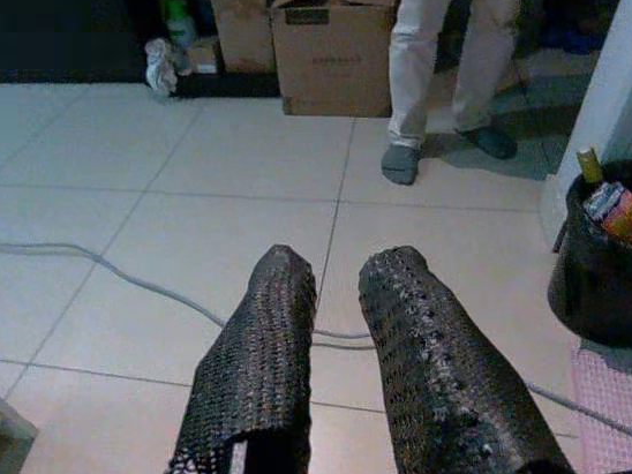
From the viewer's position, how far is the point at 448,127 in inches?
53.79

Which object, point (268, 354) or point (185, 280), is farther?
point (185, 280)

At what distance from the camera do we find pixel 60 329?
0.984m

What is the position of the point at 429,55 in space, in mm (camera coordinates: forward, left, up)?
(1097, -267, 426)

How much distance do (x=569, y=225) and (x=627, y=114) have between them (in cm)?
22.8

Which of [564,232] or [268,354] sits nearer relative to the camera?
[268,354]

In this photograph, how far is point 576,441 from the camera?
2.574 ft

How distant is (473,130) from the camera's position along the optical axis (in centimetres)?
130.1

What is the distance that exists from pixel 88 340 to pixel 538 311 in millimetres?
913

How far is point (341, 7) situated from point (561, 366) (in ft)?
3.231

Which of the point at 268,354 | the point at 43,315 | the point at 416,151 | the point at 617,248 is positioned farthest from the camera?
the point at 416,151

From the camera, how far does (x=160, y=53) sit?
148.1 centimetres

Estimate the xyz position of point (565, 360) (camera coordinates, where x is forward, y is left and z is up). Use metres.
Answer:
(0.872, -0.463, -0.229)

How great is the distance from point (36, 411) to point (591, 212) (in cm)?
106.2

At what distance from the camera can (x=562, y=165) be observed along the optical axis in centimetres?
105.4

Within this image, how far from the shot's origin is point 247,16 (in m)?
1.387

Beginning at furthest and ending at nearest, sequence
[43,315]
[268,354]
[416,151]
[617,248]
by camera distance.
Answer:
[416,151] → [43,315] → [617,248] → [268,354]

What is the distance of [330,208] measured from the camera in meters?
1.161

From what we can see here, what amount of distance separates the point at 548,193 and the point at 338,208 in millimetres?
495

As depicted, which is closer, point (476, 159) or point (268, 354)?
point (268, 354)

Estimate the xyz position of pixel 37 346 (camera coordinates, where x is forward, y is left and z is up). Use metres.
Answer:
(0.961, 0.574, -0.226)

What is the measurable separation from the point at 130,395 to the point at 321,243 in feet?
1.638

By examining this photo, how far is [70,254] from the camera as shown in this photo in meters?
1.126
